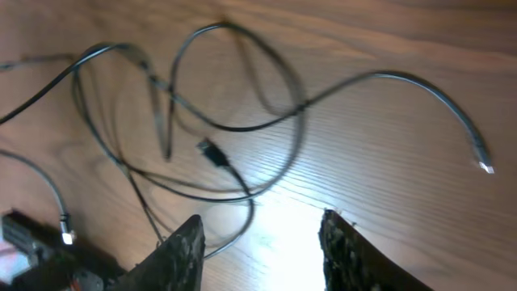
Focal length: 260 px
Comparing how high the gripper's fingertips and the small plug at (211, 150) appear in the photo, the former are lower.
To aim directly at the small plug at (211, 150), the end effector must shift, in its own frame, down.
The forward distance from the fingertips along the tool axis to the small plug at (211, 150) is 220 mm.
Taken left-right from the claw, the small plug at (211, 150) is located 57 mm left.
